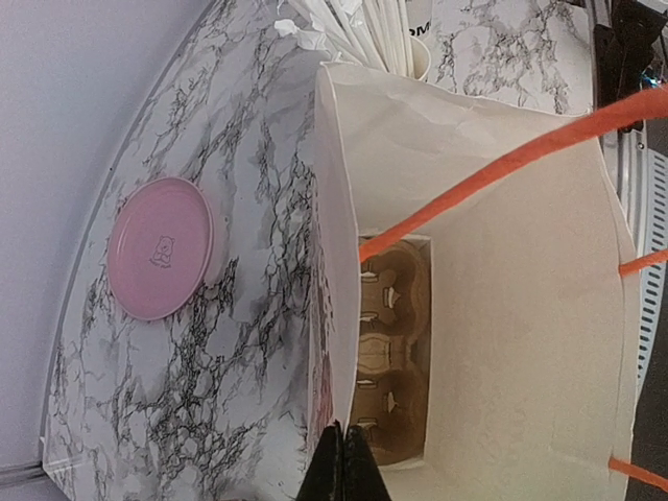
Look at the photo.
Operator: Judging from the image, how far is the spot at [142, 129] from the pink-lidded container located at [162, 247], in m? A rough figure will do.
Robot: approx 0.25 m
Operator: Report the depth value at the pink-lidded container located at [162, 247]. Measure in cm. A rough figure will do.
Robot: 45 cm or so.
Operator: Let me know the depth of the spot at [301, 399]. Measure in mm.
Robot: Somewhere near 366 mm.
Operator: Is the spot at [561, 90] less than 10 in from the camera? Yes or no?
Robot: No.
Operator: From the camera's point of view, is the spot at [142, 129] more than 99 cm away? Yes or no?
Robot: No.
